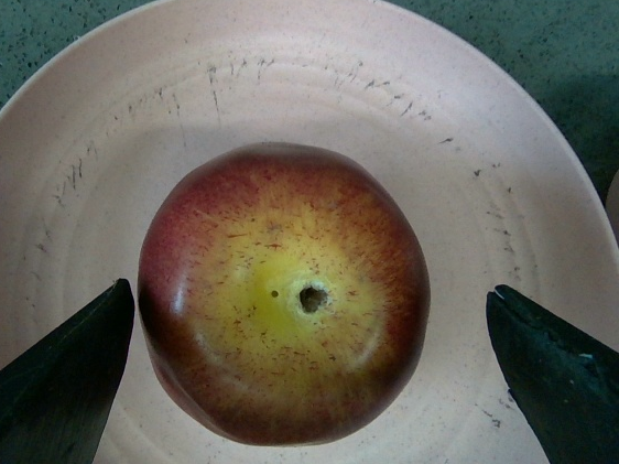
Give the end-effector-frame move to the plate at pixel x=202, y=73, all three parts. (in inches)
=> 1.4 left, then 1.0 up, then 4.2 forward
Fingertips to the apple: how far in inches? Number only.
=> 0.5
